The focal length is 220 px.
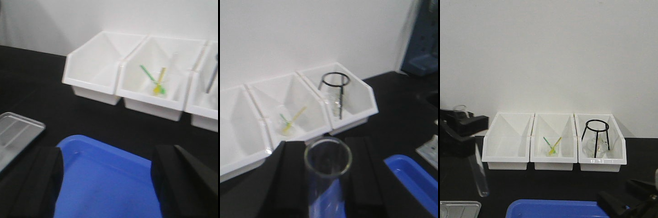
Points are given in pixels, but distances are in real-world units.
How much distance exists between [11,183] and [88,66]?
23.19 inches

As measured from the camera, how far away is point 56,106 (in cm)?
64.0

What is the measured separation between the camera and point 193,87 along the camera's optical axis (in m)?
0.461

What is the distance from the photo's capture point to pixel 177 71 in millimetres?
660

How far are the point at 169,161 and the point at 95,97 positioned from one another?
1.670 ft

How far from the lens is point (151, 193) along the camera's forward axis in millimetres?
395

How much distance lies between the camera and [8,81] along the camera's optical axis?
2.620ft

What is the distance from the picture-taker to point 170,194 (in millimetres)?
86

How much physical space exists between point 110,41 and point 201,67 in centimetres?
33.0

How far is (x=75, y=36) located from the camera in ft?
2.598

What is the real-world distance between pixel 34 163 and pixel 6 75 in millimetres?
835

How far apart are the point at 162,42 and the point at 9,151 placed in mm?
491

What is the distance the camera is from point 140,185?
40.7 cm

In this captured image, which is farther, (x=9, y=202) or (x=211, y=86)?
(x=211, y=86)

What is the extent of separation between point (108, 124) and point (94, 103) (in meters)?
0.103

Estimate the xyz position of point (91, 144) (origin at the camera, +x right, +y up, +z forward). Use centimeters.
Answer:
(-3.5, -7.1, 45.2)

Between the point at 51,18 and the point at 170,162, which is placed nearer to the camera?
the point at 170,162

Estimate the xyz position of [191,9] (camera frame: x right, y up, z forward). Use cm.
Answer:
(20.7, 25.0, 56.3)

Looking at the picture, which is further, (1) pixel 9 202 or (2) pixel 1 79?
(2) pixel 1 79

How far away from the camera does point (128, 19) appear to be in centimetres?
66.0

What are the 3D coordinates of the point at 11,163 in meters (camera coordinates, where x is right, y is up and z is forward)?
(-0.205, -0.114, 0.480)

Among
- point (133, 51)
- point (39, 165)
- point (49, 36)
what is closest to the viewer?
point (39, 165)

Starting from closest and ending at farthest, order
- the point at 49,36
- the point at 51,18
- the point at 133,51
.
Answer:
the point at 133,51 → the point at 51,18 → the point at 49,36
